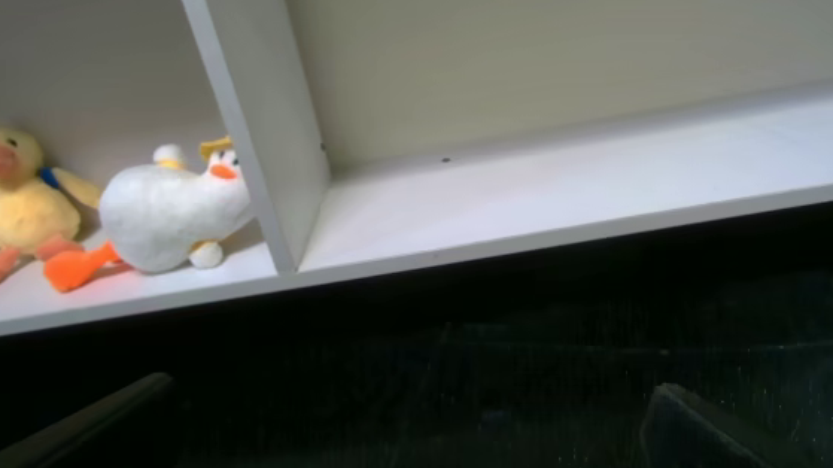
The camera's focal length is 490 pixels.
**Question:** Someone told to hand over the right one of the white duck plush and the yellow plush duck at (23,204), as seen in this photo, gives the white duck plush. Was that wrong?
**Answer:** no

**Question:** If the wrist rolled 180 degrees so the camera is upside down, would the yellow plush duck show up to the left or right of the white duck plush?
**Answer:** right

